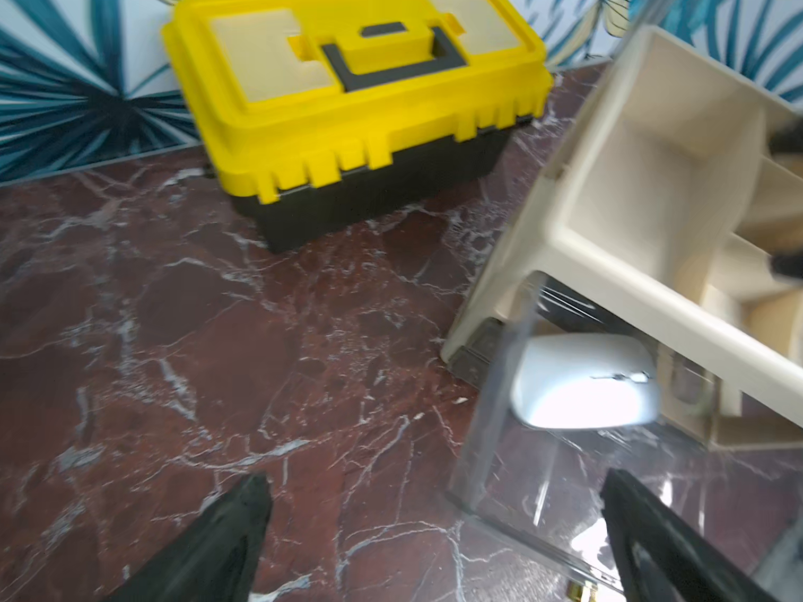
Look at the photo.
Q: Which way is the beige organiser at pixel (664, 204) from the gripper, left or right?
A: right
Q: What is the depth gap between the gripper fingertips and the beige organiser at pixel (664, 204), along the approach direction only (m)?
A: 0.178
